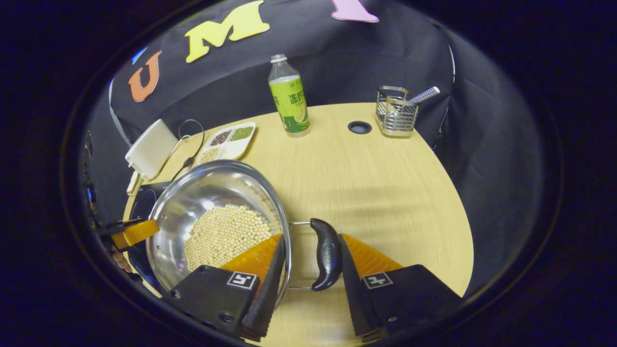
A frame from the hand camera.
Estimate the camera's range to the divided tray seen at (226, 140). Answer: Looks like 37.1 centimeters.
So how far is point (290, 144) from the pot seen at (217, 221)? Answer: Somewhere around 23.4 centimeters.
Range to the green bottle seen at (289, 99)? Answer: Around 26.4 centimeters.
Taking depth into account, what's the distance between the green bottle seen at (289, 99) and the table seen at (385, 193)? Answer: Roughly 25.7 centimeters in a straight line.
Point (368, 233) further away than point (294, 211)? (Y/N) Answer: N
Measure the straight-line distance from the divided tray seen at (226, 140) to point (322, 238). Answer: I'd say 38.2 centimeters.
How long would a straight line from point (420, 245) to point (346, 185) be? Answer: Approximately 15.9 centimeters.
